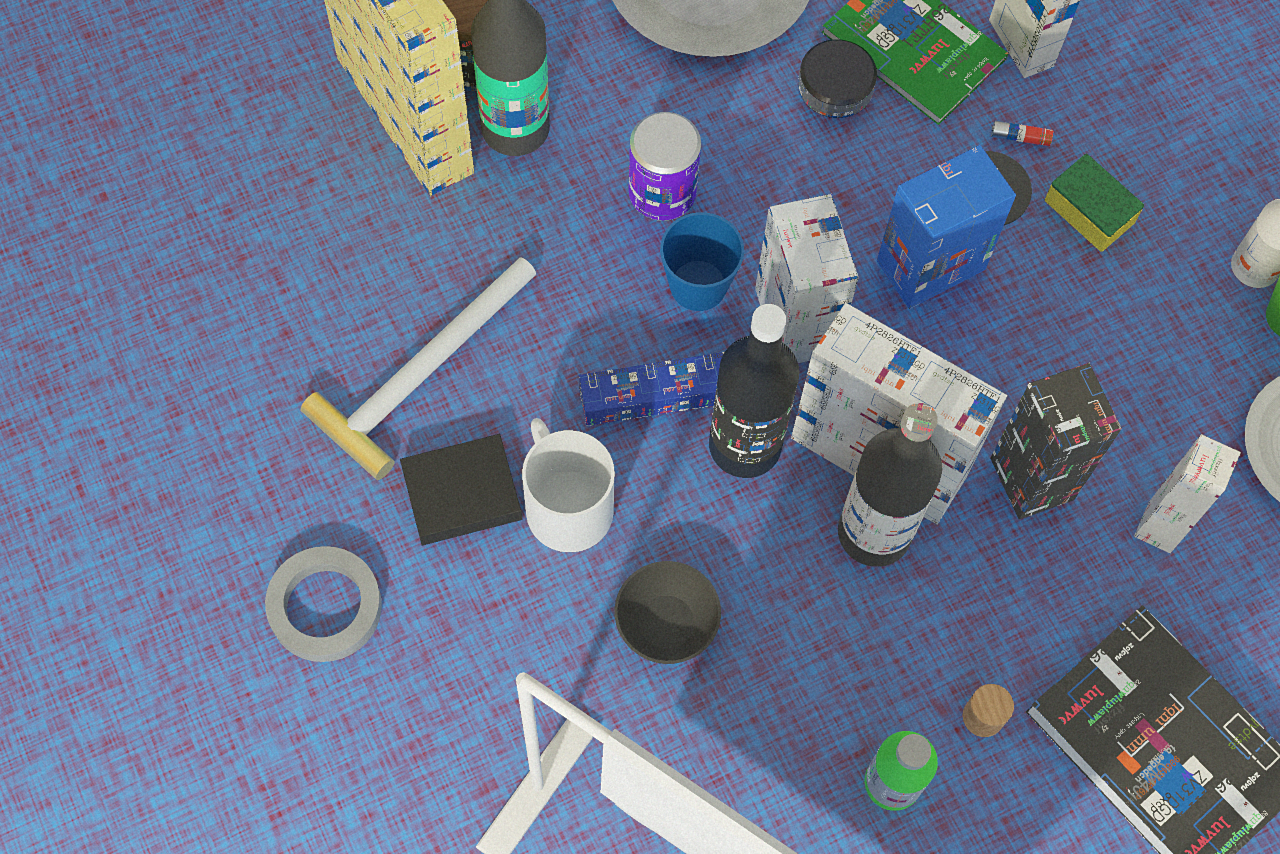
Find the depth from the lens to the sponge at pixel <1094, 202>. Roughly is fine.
Depth: 2.1 m.
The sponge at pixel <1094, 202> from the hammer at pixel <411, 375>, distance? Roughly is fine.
approx 0.7 m
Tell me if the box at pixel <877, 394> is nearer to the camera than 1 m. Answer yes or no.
No
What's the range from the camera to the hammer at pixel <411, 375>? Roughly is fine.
I'd estimate 2.0 m.
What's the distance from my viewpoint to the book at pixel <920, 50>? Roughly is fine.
It's about 2.2 m away.
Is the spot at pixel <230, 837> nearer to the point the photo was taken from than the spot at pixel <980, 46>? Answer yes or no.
Yes
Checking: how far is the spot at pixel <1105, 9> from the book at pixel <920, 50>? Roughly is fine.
Around 0.2 m.
